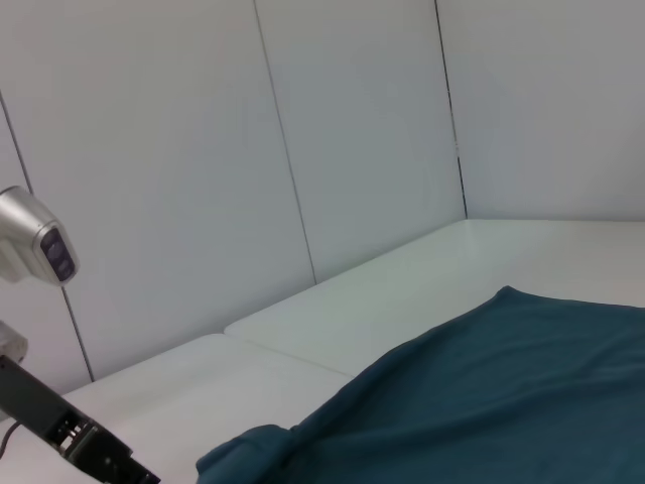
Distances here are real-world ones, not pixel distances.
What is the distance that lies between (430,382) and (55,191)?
524 millimetres

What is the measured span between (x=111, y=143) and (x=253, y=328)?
1.048 feet

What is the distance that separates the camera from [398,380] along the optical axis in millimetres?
622

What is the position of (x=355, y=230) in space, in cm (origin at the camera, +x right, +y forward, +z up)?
(4.8, 108.5, 2.6)

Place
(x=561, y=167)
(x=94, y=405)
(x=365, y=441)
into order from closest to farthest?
(x=365, y=441) < (x=94, y=405) < (x=561, y=167)

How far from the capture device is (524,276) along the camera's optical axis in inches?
33.36

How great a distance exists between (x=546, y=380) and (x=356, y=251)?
56.1cm

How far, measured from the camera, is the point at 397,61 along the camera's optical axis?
3.633 feet

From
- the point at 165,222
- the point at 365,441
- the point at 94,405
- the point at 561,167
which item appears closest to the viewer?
the point at 365,441

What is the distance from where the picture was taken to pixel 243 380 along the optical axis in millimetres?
713

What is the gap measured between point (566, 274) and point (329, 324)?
0.33 metres

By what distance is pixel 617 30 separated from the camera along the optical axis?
0.91 meters

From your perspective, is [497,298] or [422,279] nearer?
[497,298]

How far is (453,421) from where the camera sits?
52.3cm

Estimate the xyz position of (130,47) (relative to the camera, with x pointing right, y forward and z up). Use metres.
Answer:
(-0.264, 0.824, 0.263)

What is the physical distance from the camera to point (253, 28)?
933 millimetres

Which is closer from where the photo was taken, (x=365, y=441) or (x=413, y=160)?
(x=365, y=441)

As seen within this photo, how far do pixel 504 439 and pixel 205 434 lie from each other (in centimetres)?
29.0

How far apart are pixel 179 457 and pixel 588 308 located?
18.39 inches

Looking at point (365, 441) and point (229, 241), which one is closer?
point (365, 441)

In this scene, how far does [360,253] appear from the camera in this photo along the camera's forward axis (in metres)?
1.10

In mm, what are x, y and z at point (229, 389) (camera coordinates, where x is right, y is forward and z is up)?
(-113, 696, -165)

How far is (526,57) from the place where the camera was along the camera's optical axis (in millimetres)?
1035
